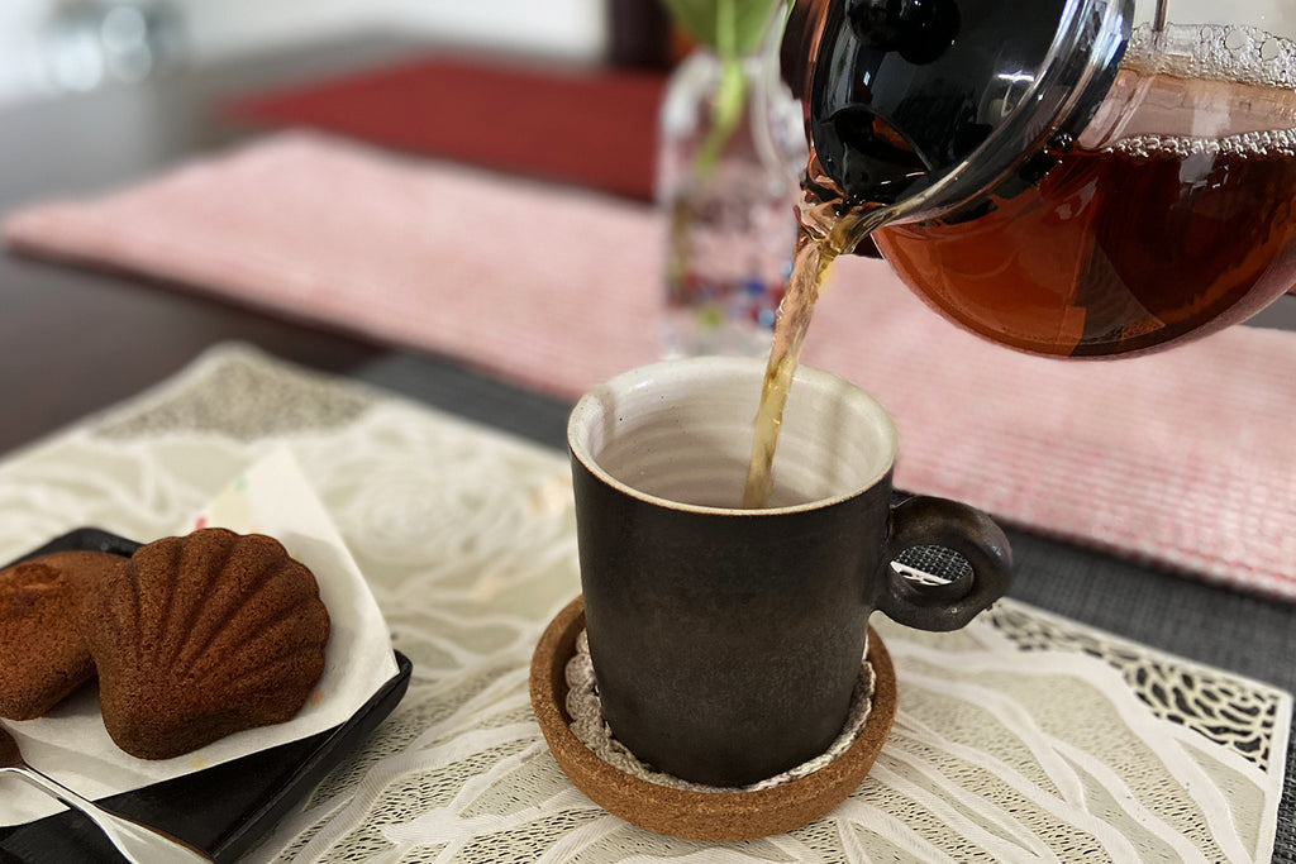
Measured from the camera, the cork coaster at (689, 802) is 0.425 m away.
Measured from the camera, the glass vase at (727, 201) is 0.740 m away.
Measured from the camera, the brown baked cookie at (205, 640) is 0.430 m away.
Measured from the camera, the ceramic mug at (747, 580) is 0.403 m away.
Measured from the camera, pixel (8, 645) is 0.444 m away.
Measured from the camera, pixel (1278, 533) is 0.564 m away.
